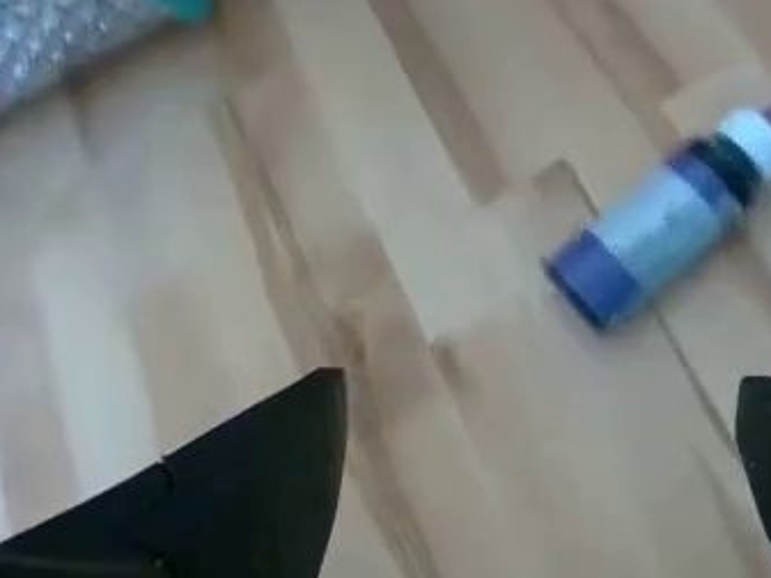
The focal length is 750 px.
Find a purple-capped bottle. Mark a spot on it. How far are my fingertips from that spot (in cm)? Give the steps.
Where the fingertips would meet: at (545, 404), depth ≈ 11.0 cm
Purple-capped bottle: at (657, 232), depth ≈ 26.3 cm
Forward = object depth − fingertip depth = 26.3 − 11.0 = 15.3 cm
Right of the fingertips ≈ 5.4 cm
Down from the fingertips ≈ -3.4 cm
Straight-line distance = √(forward² + right² + down²) = √(15.3² + 5.4² + (-3.4)²) = 16.6 cm
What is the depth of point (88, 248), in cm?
38.1
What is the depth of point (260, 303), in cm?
34.1
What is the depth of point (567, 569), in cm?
27.0
